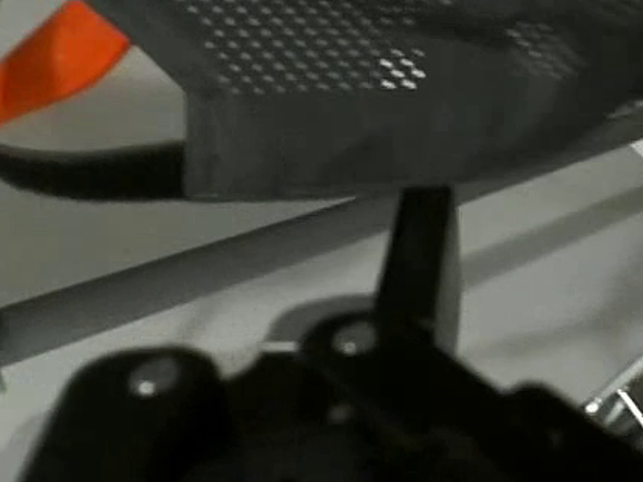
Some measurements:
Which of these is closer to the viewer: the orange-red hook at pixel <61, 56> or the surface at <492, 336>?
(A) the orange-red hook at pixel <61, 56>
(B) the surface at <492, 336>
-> A
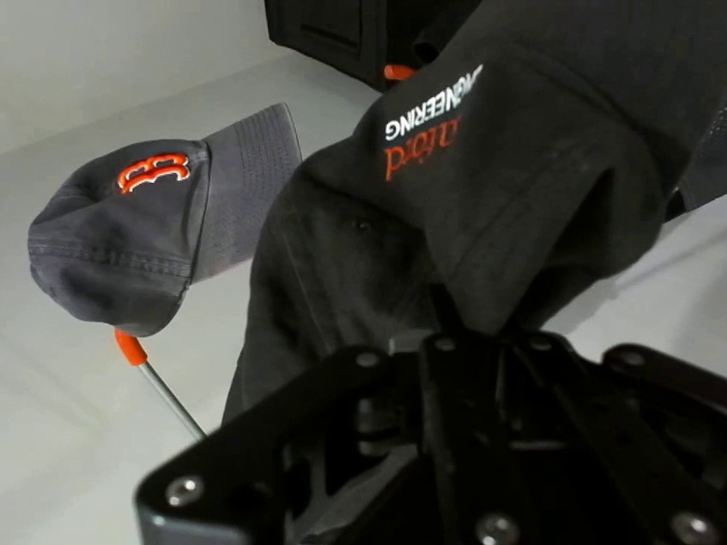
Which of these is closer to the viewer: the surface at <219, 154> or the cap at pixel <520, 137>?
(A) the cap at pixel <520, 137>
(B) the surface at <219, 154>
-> A
